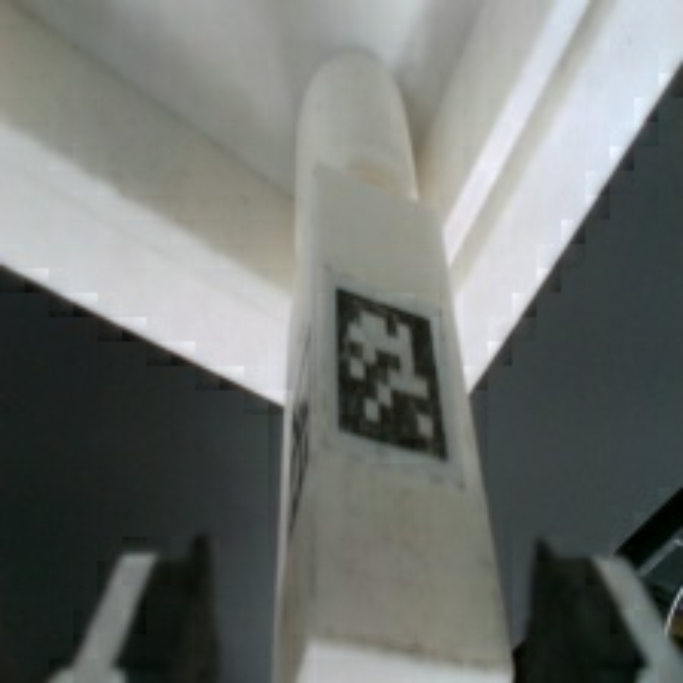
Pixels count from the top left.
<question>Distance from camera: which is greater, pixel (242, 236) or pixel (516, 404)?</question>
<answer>pixel (516, 404)</answer>
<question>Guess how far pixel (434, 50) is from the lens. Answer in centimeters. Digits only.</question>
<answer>13.6</answer>
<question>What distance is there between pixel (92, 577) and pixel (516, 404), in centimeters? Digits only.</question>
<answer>21.6</answer>
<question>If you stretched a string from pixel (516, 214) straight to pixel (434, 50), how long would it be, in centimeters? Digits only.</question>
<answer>3.5</answer>
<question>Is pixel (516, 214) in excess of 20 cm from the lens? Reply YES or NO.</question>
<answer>NO.</answer>
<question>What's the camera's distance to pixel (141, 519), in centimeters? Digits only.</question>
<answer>23.0</answer>
